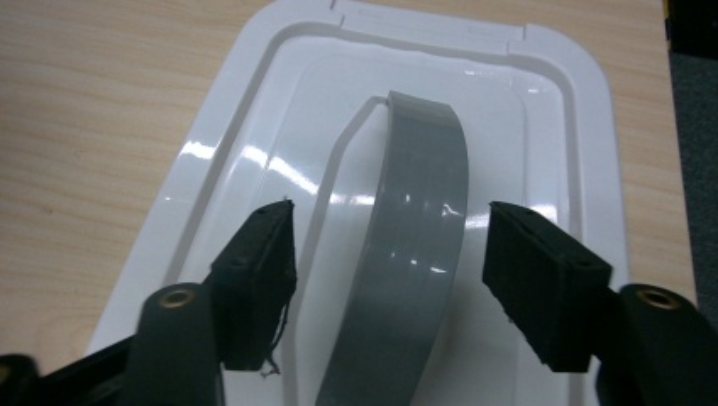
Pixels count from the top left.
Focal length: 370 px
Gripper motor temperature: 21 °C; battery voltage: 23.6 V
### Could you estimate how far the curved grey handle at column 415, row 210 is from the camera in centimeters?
9.9

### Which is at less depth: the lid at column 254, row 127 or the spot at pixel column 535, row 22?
lid at column 254, row 127

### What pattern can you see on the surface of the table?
Light wood grain

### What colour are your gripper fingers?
My gripper fingers are black.

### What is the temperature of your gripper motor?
My gripper motor is at 21 °C.

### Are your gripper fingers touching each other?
No, there is a gap between them.

